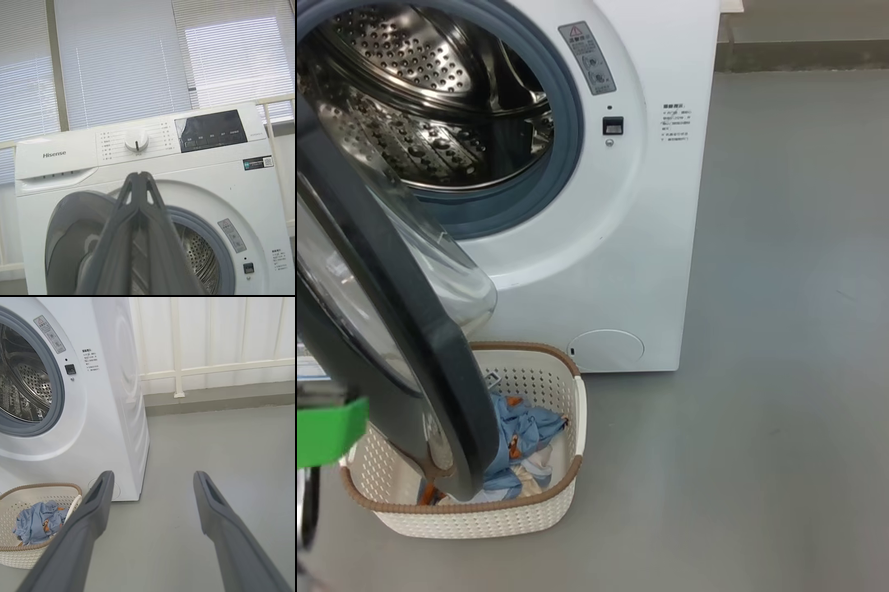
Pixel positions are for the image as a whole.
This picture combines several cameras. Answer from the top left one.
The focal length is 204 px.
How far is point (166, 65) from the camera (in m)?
1.406
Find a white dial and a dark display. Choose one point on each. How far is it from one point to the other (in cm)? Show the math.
White dial: pixel (136, 141), depth: about 44.0 cm
Dark display: pixel (210, 130), depth: about 45.3 cm
Offset across the image: about 16.6 cm
Depth offset = 45.3 - 44.0 = 1.3 cm
Straight-line distance = sqrt(offset across the image^2 + depth offset^2) = sqrt(16.6^2 + 1.3^2) = 16.7 cm
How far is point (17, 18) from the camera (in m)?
1.477
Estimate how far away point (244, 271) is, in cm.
40.2
